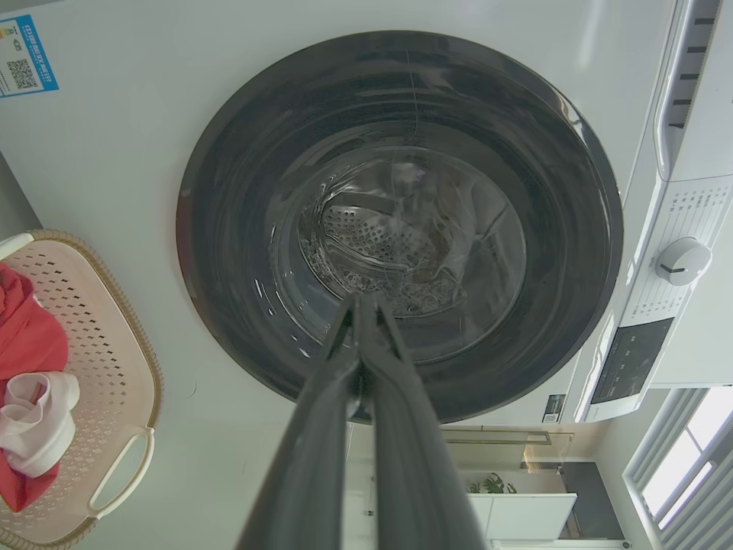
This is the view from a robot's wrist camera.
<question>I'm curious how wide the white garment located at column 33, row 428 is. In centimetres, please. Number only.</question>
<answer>8.0</answer>
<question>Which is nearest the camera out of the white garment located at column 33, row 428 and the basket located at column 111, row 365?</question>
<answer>white garment</answer>
